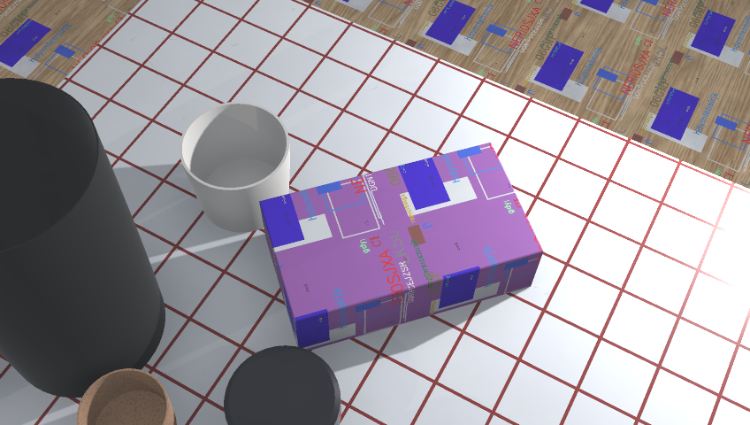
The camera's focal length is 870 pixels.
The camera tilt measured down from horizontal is 58°.
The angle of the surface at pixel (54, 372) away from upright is 1°.
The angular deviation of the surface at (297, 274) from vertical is 90°.
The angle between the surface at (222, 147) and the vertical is 5°.
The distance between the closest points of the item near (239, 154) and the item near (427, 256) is 0.006 meters.
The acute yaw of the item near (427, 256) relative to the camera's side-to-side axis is 18°.
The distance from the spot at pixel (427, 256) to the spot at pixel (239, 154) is 0.213 meters.
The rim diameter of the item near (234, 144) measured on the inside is 0.084 meters.
